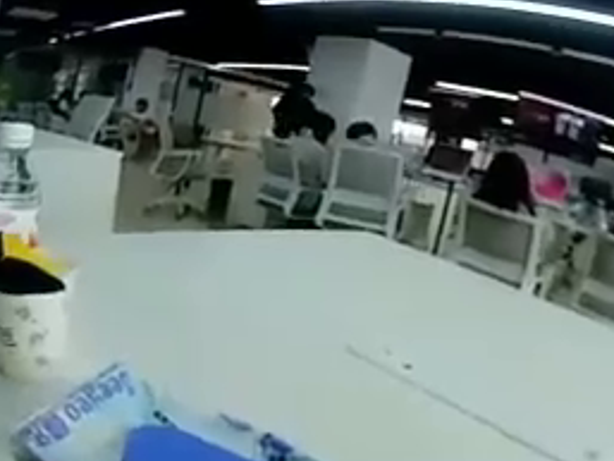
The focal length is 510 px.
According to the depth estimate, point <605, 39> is 3.7 m from the camera.
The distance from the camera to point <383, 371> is 0.5 m.
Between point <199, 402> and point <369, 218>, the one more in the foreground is point <199, 402>.
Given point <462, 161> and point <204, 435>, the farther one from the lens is point <462, 161>.
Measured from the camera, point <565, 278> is 2.6 m away.
